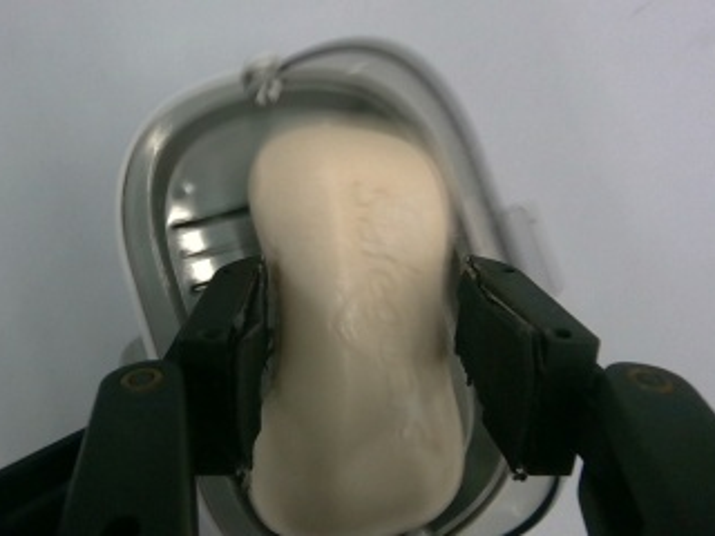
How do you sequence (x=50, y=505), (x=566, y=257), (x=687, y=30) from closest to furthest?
1. (x=50, y=505)
2. (x=566, y=257)
3. (x=687, y=30)

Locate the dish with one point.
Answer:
(144, 202)

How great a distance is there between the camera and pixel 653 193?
193 mm

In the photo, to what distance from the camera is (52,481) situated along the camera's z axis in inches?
2.39

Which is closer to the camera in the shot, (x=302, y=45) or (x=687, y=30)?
(x=302, y=45)

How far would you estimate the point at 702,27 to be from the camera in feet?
0.675

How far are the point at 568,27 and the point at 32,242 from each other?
20.8cm

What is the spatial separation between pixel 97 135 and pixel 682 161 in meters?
0.216

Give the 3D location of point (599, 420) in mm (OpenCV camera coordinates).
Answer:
(33, 21, 68)

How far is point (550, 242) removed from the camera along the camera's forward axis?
0.182 meters

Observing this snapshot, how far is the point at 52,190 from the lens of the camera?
14.9 cm

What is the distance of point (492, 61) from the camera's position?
0.185 meters

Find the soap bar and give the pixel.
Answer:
(358, 336)

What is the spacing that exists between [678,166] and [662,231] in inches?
1.07

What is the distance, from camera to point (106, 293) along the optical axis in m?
0.149

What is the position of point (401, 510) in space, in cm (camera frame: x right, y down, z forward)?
(0.8, 4.4, 8.9)

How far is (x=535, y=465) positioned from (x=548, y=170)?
13.5 centimetres

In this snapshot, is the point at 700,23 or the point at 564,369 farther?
the point at 700,23

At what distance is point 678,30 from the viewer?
203mm
